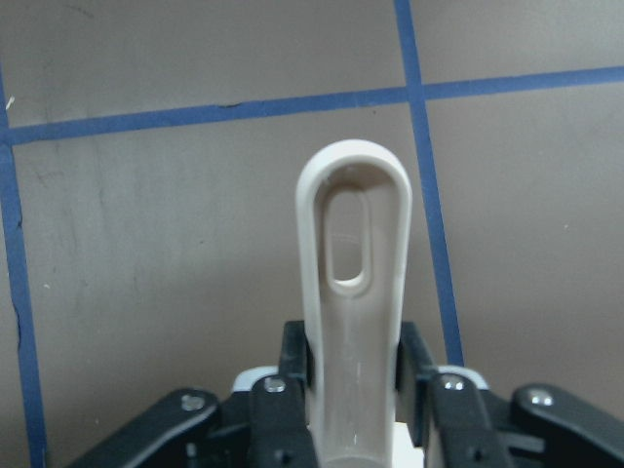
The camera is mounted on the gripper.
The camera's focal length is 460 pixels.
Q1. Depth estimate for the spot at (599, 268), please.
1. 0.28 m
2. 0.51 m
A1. 1.

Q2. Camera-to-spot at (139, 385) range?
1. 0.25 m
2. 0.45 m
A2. 1.

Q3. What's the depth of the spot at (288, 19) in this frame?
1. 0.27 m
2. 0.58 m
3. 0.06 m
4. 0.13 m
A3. 1.

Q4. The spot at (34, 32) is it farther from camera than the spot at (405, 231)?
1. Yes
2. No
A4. 1.

